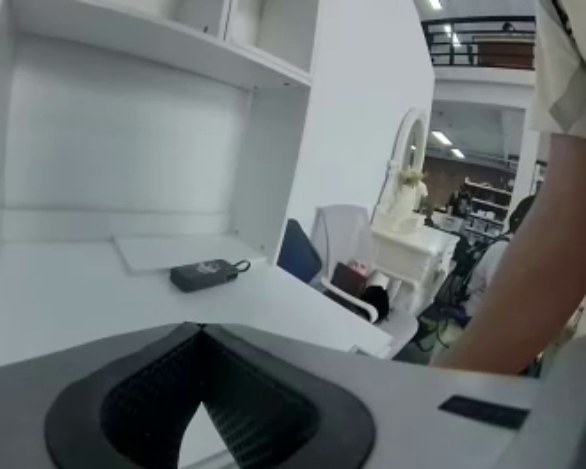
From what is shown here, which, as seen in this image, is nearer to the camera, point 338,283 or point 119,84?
point 119,84

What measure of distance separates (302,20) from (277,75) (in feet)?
0.72

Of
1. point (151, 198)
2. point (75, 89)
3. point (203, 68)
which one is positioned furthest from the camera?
point (151, 198)

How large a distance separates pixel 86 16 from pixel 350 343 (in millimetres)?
804

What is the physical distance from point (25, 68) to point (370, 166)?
5.381 ft

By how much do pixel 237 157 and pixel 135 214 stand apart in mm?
386

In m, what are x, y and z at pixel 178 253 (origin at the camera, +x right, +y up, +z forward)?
(-0.296, -0.057, 0.666)

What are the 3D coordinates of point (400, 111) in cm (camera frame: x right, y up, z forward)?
(75.6, 78.5, 172.4)

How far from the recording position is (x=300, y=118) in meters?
0.70

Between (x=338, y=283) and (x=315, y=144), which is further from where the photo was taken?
(x=338, y=283)

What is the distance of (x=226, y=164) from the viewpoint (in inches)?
32.99

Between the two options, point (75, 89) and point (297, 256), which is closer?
point (75, 89)

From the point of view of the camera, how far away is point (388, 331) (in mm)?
1278

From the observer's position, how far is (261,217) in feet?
2.71

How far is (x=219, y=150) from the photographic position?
79.6 centimetres

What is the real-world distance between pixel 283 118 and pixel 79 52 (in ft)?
1.91

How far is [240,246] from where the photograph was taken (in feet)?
2.77

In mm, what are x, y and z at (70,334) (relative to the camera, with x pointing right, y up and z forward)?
(-313, -168, 303)

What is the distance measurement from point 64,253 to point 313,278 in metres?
1.03

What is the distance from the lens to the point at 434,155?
577.3 cm

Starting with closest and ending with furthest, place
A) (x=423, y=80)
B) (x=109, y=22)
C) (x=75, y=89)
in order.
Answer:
(x=109, y=22) → (x=75, y=89) → (x=423, y=80)

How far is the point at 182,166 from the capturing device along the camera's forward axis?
720 millimetres

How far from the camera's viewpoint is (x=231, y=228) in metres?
0.92
